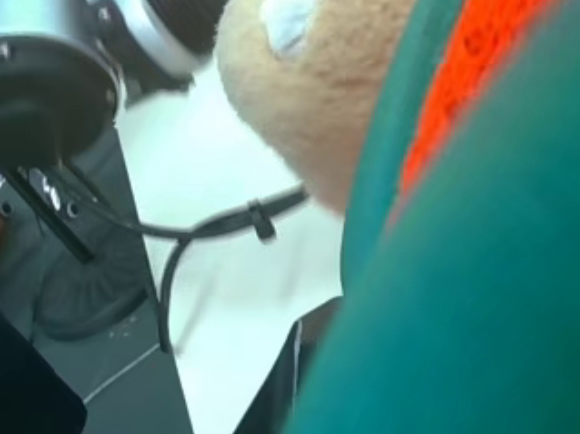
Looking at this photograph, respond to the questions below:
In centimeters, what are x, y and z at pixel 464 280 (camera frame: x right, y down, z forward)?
(1.2, 0.5, 5.0)

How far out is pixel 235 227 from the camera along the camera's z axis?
33.8 cm

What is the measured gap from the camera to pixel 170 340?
0.335m

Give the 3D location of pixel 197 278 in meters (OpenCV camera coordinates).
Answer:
(-0.044, 0.030, 0.350)

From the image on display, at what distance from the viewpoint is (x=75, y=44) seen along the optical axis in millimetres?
275

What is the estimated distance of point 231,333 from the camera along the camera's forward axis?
0.320 m

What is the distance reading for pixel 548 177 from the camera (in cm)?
5.1

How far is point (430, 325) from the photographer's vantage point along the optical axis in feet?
0.169

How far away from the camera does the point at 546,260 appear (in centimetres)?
4.7

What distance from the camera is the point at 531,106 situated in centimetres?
5.7

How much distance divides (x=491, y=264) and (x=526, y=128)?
0.56 inches

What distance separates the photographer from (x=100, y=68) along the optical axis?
0.932 ft

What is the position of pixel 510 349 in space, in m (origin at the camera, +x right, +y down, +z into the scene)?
(0.015, 0.009, 0.048)
